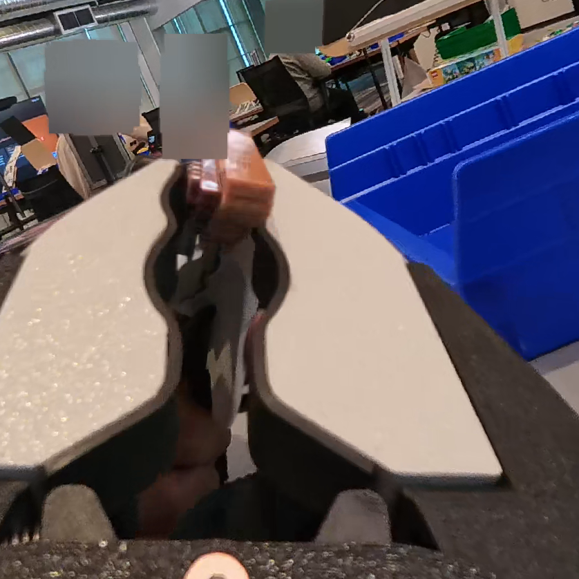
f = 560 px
does point column 262, row 445 sit further than 12 centimetres away from the lens
Return a boolean. Answer: false
distance camera point column 500, row 383
Measure in cm. Answer: 8.2
Compared with point column 287, row 157, is point column 492, row 276 farther from the camera? Return a boolean. Answer: false
What is the distance between point column 485, row 190 and point column 287, row 157, measured point to point in cm? Answer: 42.1
Tell me how far into the scene point column 83, row 544 sits, measured from the camera. Measure in cm. Answer: 5.6
